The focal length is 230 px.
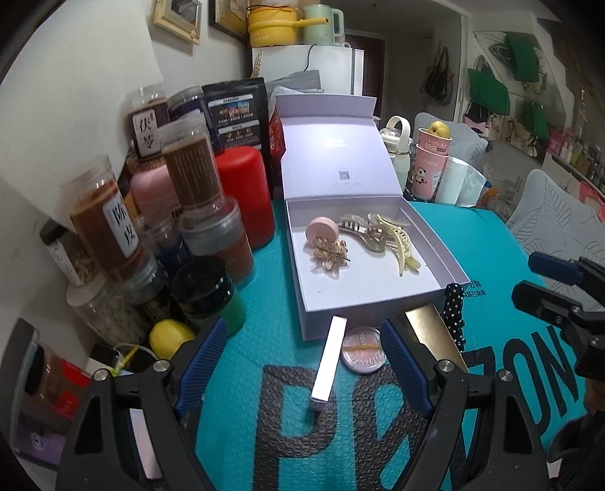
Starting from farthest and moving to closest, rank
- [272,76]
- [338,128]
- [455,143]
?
[272,76], [455,143], [338,128]

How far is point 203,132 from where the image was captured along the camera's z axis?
0.213 metres

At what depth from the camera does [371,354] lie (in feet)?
0.768

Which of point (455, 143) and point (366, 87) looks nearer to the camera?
point (455, 143)

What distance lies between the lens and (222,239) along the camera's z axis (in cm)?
26.6

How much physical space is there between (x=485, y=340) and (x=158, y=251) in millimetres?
453

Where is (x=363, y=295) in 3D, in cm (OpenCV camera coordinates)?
(8.5, 5.4, 30.7)

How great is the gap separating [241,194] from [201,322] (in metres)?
0.180

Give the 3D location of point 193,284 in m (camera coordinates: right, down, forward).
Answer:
(-0.115, 0.031, 0.228)

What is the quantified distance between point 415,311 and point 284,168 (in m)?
0.319

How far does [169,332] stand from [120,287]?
7.4 centimetres

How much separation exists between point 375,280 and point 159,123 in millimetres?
374

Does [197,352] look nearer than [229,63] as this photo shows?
Yes

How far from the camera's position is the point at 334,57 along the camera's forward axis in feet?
2.477

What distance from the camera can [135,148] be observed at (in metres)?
0.230

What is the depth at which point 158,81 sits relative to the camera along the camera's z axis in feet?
0.871

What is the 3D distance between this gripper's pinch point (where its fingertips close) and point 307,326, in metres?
0.120

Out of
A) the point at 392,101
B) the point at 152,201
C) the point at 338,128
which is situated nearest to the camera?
the point at 152,201

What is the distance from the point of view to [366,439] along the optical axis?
0.170 metres

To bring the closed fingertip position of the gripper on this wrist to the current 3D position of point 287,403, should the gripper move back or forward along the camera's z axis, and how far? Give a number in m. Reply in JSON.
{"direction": "forward", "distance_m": 0.074}

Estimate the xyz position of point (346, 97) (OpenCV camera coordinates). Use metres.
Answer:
(0.099, -0.347, 0.416)

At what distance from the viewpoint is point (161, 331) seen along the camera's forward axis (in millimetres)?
211

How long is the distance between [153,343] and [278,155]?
1.239 ft

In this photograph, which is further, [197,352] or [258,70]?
[258,70]

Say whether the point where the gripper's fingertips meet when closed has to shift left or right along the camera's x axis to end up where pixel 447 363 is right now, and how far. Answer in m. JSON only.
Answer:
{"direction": "right", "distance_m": 0.056}

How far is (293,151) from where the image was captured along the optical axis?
0.414m

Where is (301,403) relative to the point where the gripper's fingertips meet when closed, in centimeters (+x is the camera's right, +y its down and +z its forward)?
(0.0, 11.7, 7.4)
